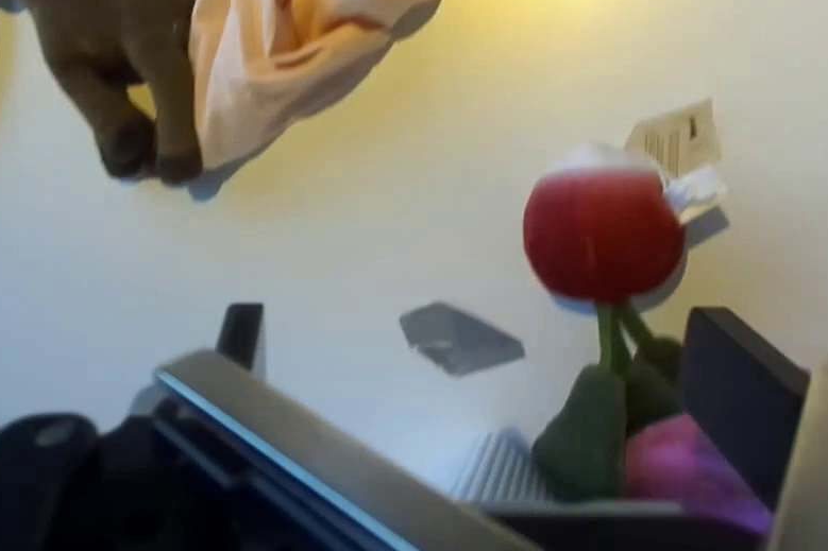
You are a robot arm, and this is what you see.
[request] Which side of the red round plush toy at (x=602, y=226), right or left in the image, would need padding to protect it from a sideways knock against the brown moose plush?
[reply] left
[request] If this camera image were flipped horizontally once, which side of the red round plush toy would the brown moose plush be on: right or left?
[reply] right
